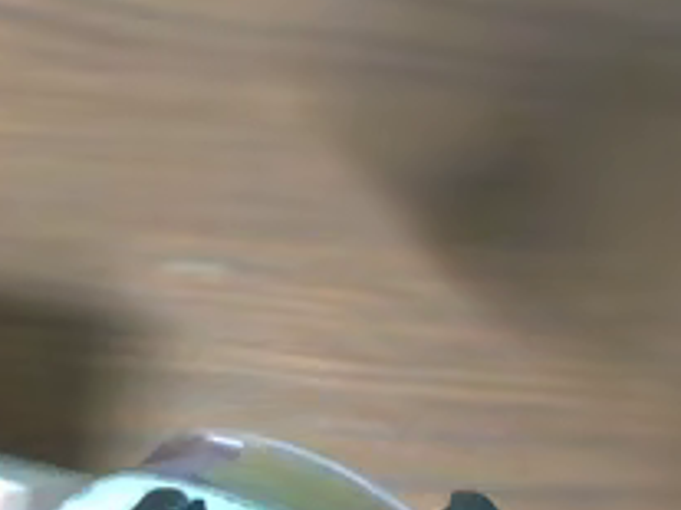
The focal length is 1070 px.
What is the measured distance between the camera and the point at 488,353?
383 millimetres

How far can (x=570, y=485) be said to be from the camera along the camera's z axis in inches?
14.70

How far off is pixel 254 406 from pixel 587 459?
117 millimetres

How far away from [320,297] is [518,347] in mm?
72

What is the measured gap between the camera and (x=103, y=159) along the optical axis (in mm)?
402

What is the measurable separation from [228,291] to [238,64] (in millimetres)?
87

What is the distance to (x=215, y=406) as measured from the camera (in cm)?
38.4

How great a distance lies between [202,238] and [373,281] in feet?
0.213

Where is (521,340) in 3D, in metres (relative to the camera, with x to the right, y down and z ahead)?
(0.064, 0.030, 0.383)

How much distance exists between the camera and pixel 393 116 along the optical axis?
15.72 inches

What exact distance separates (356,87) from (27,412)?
17.0 cm

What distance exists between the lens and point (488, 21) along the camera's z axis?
0.404m

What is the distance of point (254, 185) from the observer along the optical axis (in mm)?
397

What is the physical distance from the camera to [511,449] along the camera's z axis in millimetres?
377

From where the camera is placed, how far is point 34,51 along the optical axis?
411 millimetres

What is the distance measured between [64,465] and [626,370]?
201 mm

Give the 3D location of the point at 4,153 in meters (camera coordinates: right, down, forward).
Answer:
(-0.129, -0.039, 0.404)

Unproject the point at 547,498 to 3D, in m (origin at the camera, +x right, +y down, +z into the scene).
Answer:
(0.070, 0.083, 0.373)
